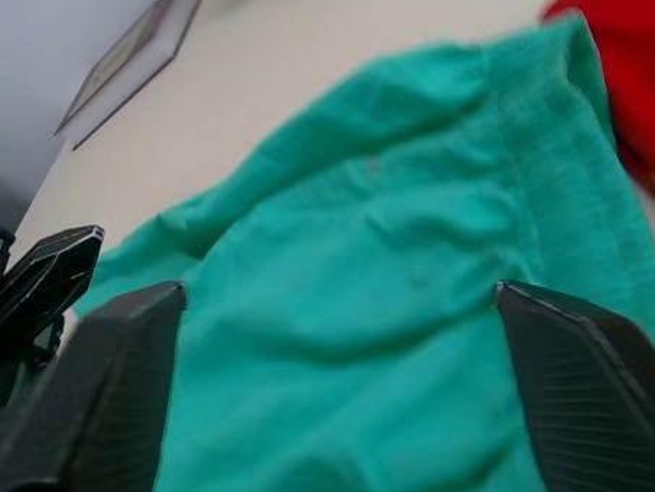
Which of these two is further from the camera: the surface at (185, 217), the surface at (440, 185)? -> the surface at (185, 217)
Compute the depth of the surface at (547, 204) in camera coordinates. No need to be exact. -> 0.17 m
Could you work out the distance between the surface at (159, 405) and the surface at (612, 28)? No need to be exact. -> 0.19 m
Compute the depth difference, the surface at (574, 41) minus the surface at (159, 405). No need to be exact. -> 0.10 m
